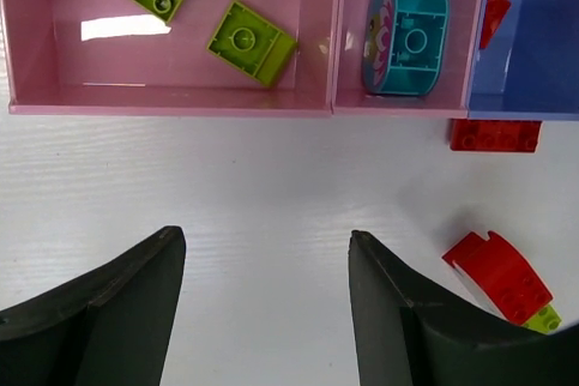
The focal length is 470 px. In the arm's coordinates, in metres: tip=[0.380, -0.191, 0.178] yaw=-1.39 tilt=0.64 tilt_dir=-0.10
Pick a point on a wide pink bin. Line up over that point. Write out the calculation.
Wide pink bin: at (29, 13)
Where the gripper would land: (220, 145)
Gap right in the image ≈ -0.094 m
Gap up in the image ≈ 0.076 m
Image right, in the arm's axes = (cos(yaw), sin(yaw)) = (cos(-1.39), sin(-1.39)) = (0.180, -0.984)
Image up, in the arm's axes = (-sin(yaw), cos(yaw)) = (0.984, 0.180)
Move = gap right × image right + gap up × image up = -0.094 × (0.180, -0.984) + 0.076 × (0.984, 0.180) = (0.058, 0.106) m
New position = tip + move = (0.380, -0.191) + (0.058, 0.106) = (0.438, -0.085) m
Distance to move = √(0.058² + 0.106²) = 0.121 m
Lined up before moving (within 0.02 m)? 0.121 ≥ 0.02, so no
